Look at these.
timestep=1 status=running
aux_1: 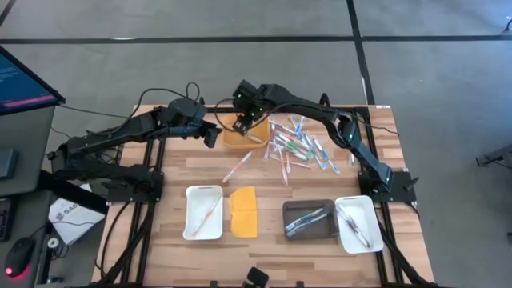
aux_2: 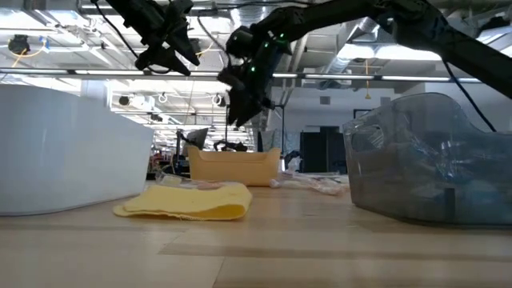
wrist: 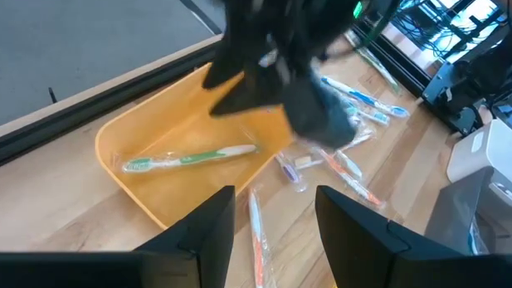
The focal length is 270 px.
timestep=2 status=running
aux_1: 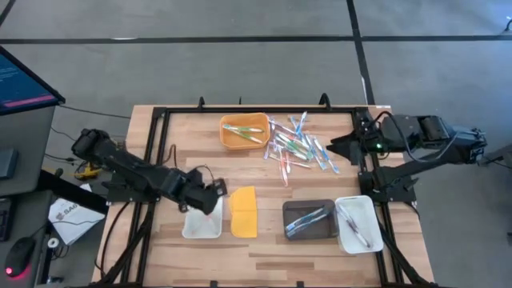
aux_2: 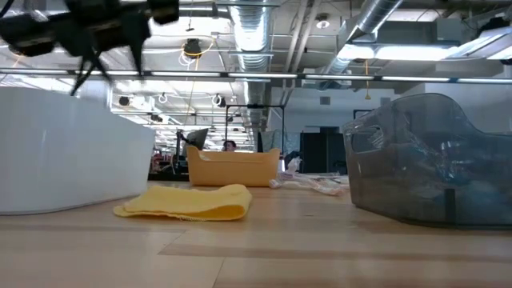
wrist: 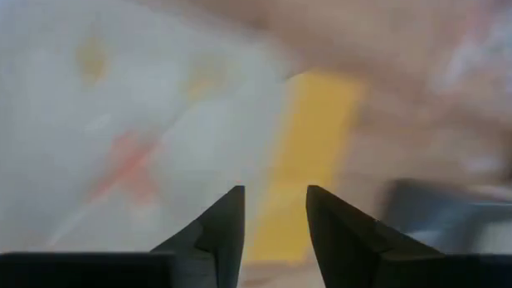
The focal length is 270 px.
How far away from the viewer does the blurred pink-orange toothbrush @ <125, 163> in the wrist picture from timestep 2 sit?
19.4 cm.
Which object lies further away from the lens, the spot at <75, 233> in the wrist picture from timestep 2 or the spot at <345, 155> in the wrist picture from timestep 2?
The spot at <345, 155> in the wrist picture from timestep 2.
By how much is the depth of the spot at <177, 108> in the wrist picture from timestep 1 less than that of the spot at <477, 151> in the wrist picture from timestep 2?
5.7 cm.
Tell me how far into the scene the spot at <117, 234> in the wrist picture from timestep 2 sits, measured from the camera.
20.5 cm.
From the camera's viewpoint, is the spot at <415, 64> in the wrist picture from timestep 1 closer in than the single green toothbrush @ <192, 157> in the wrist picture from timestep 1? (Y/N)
N.
